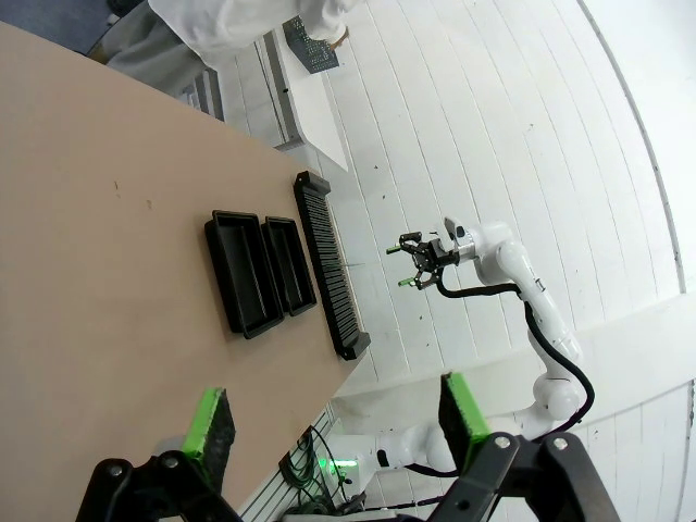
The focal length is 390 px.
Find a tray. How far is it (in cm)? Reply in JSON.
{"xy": [247, 265], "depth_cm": 64.0}
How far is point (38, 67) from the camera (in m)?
0.28
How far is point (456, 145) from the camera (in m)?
2.05
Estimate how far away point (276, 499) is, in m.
0.75
